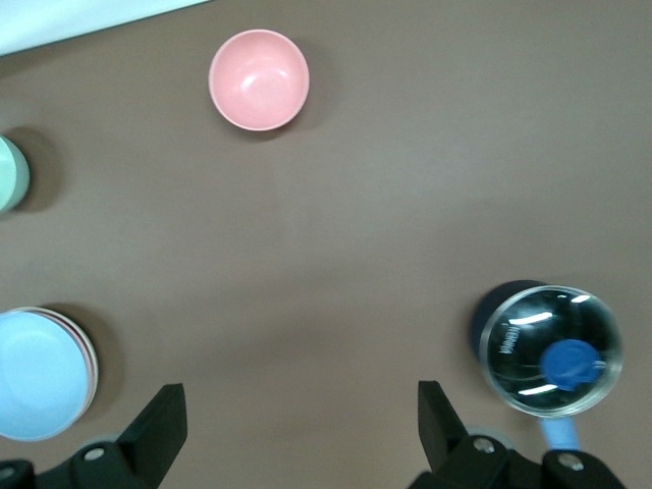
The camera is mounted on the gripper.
How far is the blue plate at (36, 373) from me, looking through this camera?
Answer: 62.1 cm
Quick check: how far is pixel (597, 146) from pixel (462, 265)?
Answer: 25.4 cm
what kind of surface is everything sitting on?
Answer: Everything is on a plain, smooth grey-brown surface.
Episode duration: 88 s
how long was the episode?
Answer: The episode lasted 88 s.
Is pixel (0, 356) nearer to the point the photo was taken from than pixel (156, 424)?
Answer: nope
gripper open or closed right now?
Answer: Open, fingers wide apart
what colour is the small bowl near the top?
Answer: The small bowl near the top is pink.
